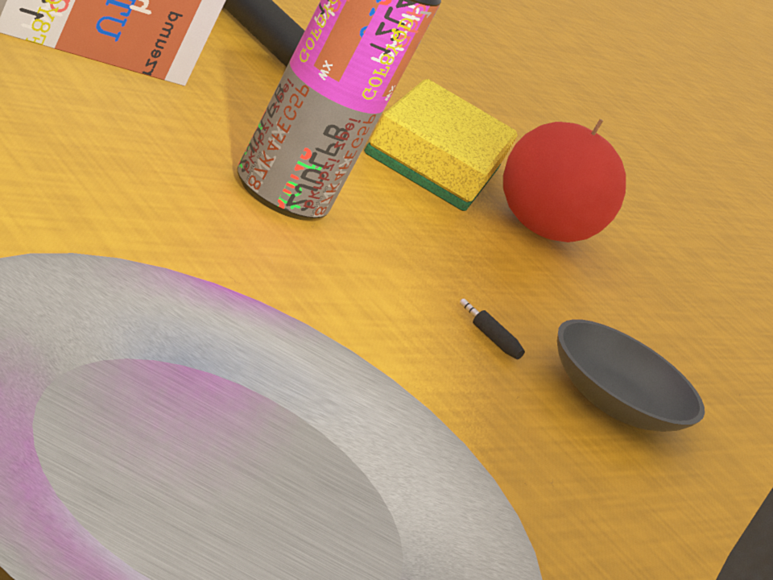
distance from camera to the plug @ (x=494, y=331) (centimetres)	81.5
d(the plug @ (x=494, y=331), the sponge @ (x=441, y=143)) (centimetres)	17.3
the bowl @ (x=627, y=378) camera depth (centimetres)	85.1
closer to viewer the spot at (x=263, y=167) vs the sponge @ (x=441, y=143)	spot at (x=263, y=167)
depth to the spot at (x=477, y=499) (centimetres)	64.7
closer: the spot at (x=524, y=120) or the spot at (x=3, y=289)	spot at (x=3, y=289)
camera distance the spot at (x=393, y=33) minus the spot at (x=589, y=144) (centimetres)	-17.0
